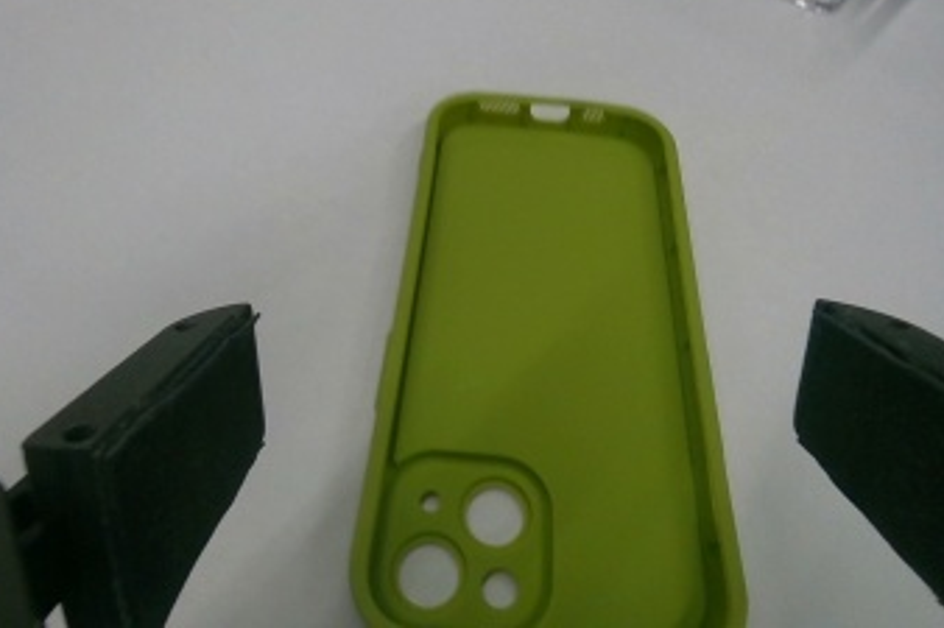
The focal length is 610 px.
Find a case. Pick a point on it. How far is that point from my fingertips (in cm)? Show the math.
Where the fingertips would meet: pixel (516, 333), depth: about 11.4 cm
Case: pixel (543, 378), depth: about 15.1 cm
Forward = object depth - fingertip depth = 15.1 - 11.4 = 3.7 cm
Right of the fingertips: about 1.0 cm
Down from the fingertips: about 1.4 cm
Total distance = sqrt(forward^2 + right^2 + down^2) = sqrt(3.7^2 + 1.0^2 + 1.4^2) = 4.1 cm
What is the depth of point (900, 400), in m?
0.07
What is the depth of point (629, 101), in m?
0.21
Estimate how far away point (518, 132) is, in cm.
19.9
